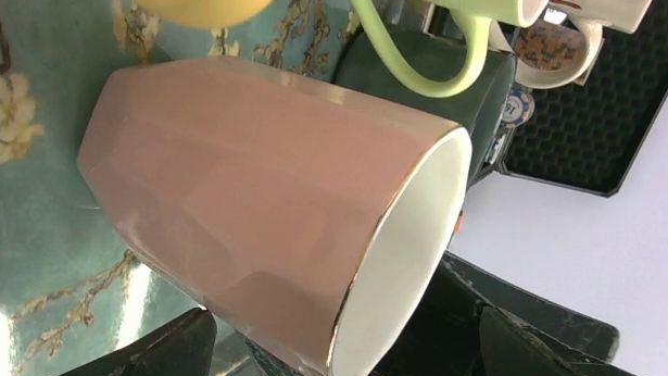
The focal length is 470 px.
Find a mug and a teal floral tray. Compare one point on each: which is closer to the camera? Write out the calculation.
Mug: at (291, 220), depth ≈ 11.7 cm
Teal floral tray: at (16, 291), depth ≈ 15.8 cm
Depths: 11.7 < 15.8
Closer: mug
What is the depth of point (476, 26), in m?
0.186
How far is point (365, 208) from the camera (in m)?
0.109
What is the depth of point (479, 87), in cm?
23.3
